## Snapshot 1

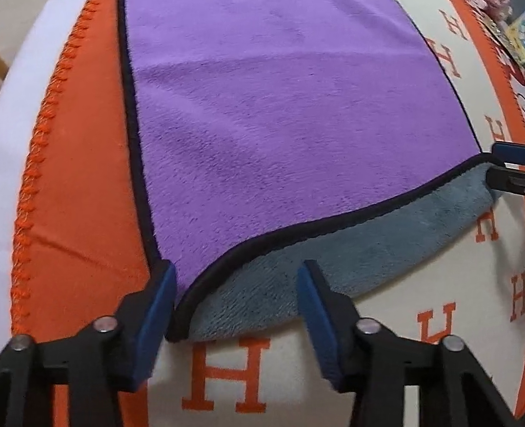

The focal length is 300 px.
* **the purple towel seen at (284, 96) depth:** 0.17 m.
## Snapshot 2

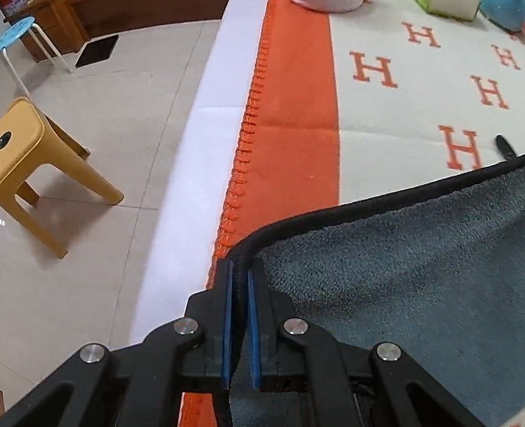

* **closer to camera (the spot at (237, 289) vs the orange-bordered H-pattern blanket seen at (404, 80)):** The spot at (237, 289).
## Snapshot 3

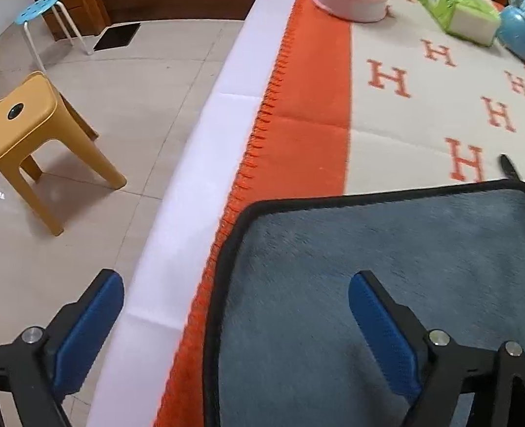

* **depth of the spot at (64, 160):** 1.12 m.
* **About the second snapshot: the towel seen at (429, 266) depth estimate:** 0.16 m.
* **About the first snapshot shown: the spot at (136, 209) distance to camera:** 0.14 m.
